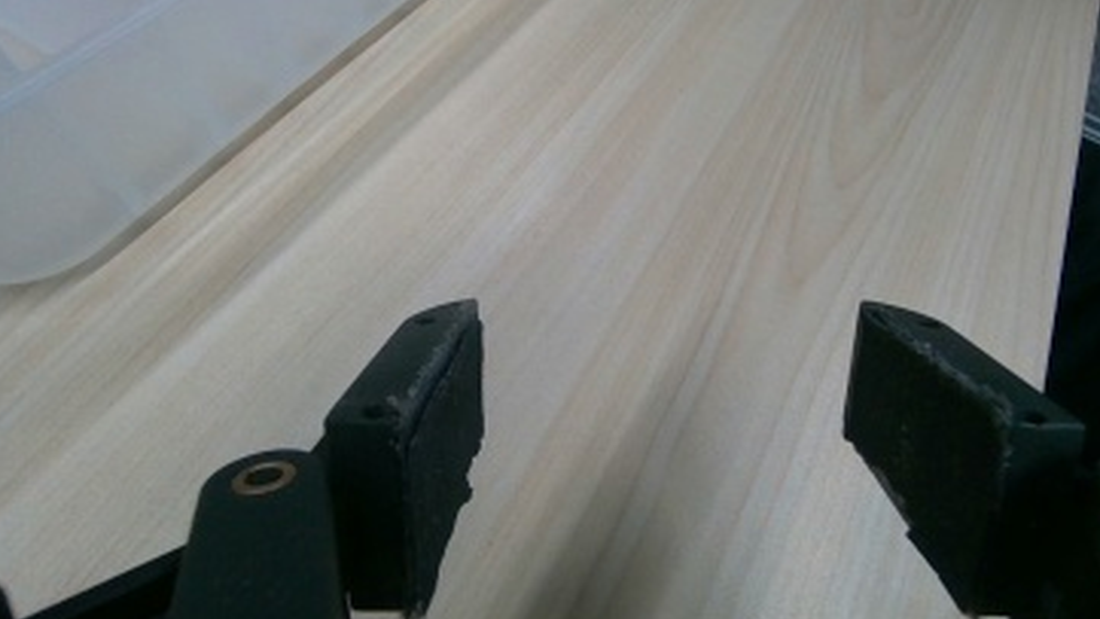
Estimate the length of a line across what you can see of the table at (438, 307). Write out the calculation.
Physical span ≈ 26.3 cm
Edge pixels: (4, 307), (1052, 307)
Span in pixels = 1052 − 4 = 1048 px
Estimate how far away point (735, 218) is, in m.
0.186
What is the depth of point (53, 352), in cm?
14.3
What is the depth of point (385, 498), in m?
0.070
